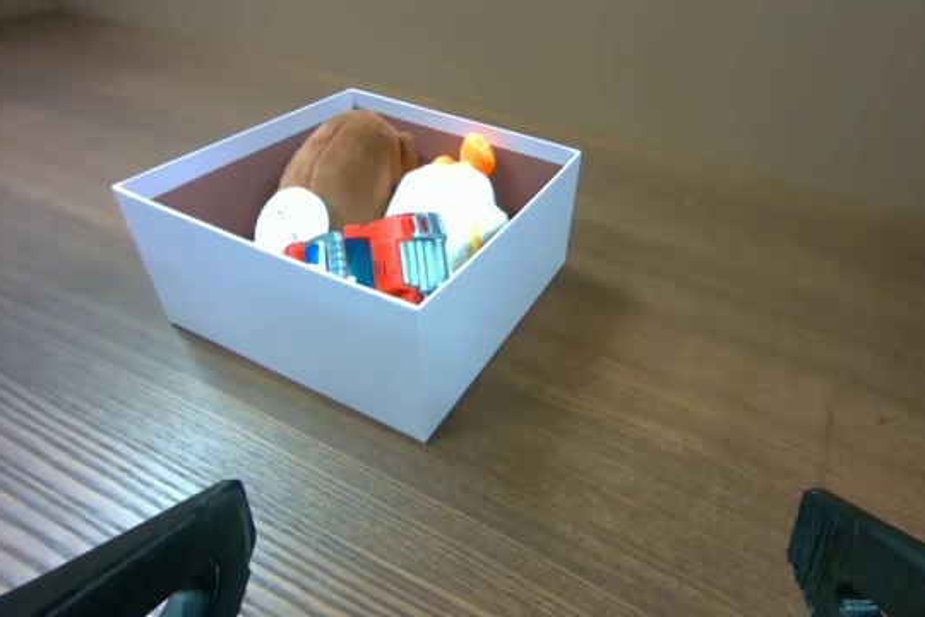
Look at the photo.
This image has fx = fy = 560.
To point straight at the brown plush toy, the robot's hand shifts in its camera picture up.
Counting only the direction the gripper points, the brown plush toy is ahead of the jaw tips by 11 inches.
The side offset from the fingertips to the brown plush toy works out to 4 inches left.
